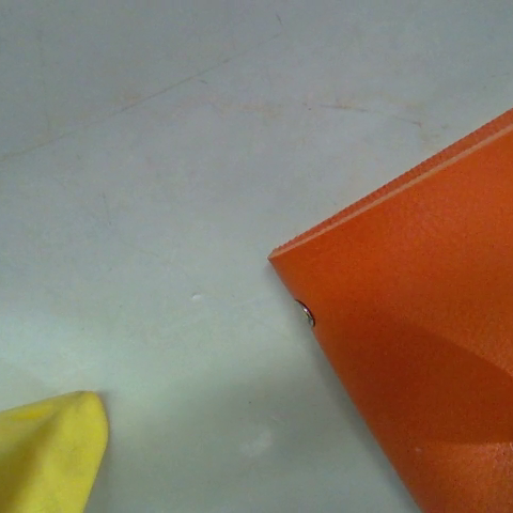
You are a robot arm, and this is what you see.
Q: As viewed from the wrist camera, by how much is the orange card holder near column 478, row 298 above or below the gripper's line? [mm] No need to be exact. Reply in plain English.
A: About 28 millimeters up.
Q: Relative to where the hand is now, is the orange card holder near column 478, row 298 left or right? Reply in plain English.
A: That's right.
